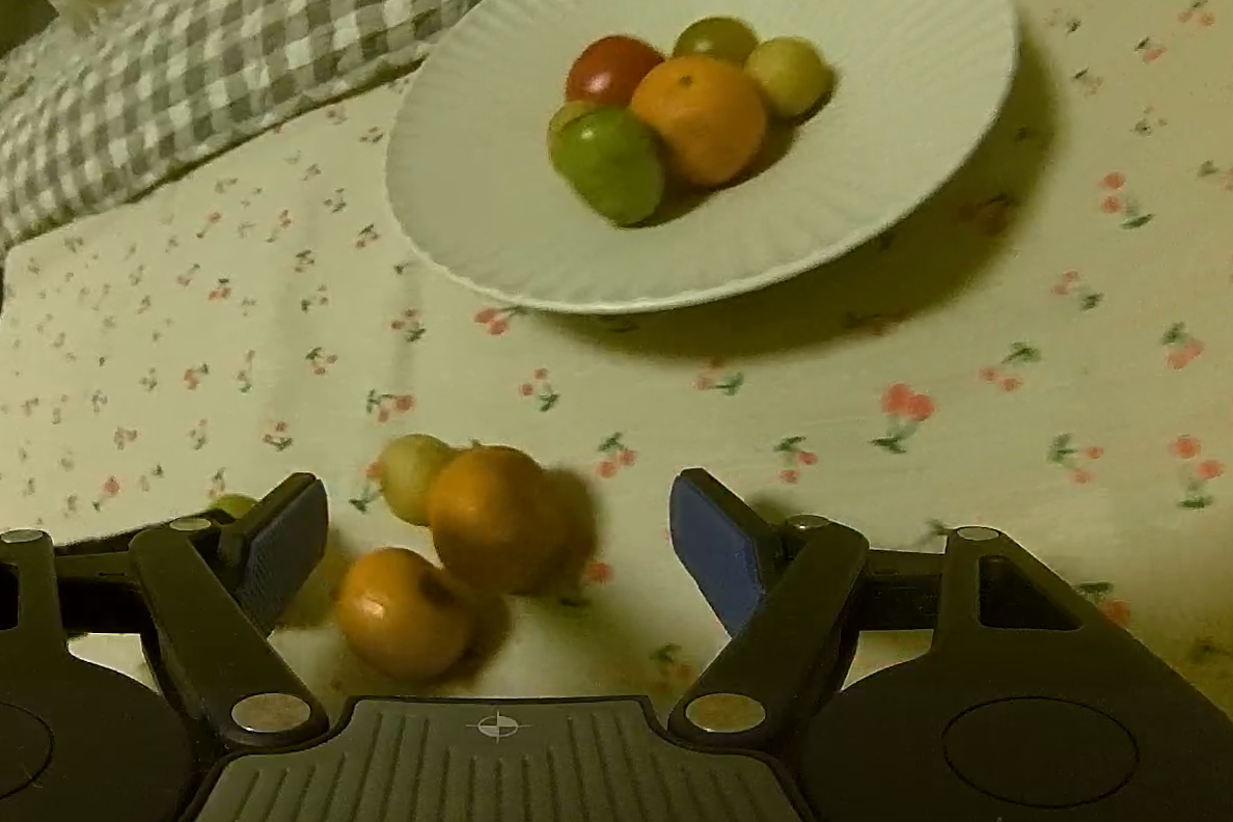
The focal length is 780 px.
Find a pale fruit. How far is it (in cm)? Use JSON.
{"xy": [409, 461], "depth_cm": 21.0}
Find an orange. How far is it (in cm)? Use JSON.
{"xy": [704, 105], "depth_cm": 21.4}
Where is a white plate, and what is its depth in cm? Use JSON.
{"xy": [905, 6], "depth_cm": 21.4}
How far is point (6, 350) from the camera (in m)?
0.447
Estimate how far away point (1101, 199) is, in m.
0.167
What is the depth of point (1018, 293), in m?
0.168
